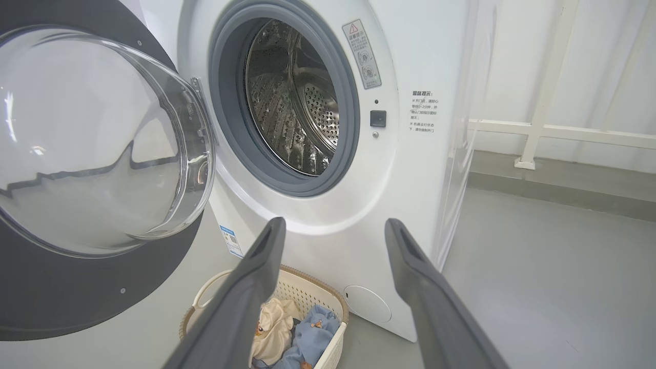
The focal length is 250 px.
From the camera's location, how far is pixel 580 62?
82.9 cm

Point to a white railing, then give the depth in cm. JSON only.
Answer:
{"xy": [563, 130], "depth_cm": 90.0}

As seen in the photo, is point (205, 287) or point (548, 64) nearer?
point (205, 287)

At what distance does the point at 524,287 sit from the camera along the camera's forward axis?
0.629 meters

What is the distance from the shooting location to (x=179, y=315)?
0.652m

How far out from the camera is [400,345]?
537 millimetres

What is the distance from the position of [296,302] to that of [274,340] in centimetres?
11.5

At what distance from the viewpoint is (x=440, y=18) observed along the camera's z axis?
24.2cm

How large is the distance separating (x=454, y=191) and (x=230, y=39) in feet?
1.549

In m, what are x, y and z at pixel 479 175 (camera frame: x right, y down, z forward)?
(0.626, -0.122, 1.024)

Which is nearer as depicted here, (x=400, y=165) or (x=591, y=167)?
(x=400, y=165)

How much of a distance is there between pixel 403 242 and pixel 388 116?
0.922 feet

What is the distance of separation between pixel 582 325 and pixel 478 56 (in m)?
0.626

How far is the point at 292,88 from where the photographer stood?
0.779 meters

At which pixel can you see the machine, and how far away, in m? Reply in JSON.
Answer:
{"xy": [410, 205], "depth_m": 0.360}

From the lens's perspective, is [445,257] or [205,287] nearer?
[205,287]

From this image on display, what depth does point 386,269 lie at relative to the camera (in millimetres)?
450

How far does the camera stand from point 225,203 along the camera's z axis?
65.5 centimetres

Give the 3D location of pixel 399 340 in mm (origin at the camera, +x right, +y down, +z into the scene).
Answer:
(158, 296, 545)
